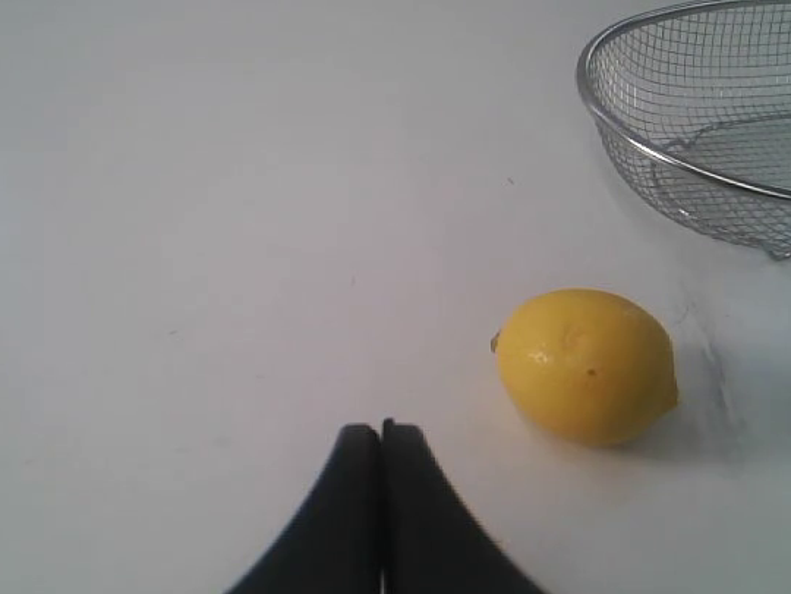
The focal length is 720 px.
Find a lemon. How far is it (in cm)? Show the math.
Pixel: (586, 364)
Edges: (506, 388), (672, 346)
Size in the image = √((672 - 506)² + (388 - 346)²) = 171 px
Real size ≈ 5.8 cm
Distance = focal length · real size / size in the image = 720 · 5.8 / 171 = 24.4 cm
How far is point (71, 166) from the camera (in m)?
0.422
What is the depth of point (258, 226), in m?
0.375
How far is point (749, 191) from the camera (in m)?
0.295
